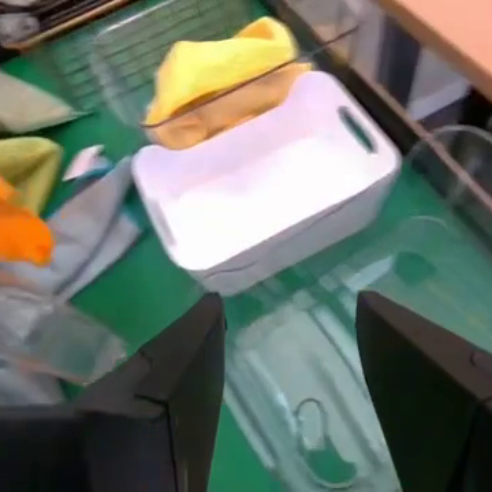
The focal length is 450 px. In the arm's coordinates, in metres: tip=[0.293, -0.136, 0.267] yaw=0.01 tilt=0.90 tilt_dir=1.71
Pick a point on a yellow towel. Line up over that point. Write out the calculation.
Yellow towel: at (207, 67)
Going straight down, the gripper lands at: (313, 447)
Error right in the picture ≈ -0.073 m
Error up in the picture ≈ 0.309 m
Picture right, in the arm's axes = (cos(yaw), sin(yaw)) = (cos(0.01), sin(0.01)) = (1.000, 0.010)
Picture up, in the arm's axes = (-sin(yaw), cos(yaw)) = (-0.010, 1.000)
Move = error right × picture right + error up × picture up = -0.073 × (1.000, 0.010) + 0.309 × (-0.010, 1.000) = (-0.076, 0.308) m
New position = tip + move = (0.293, -0.136) + (-0.076, 0.308) = (0.217, 0.172) m
Distance to move = √((-0.076)² + 0.308²) = 0.317 m
Lined up to begin with (within 0.02 m)? 0.317 ≥ 0.02, so no
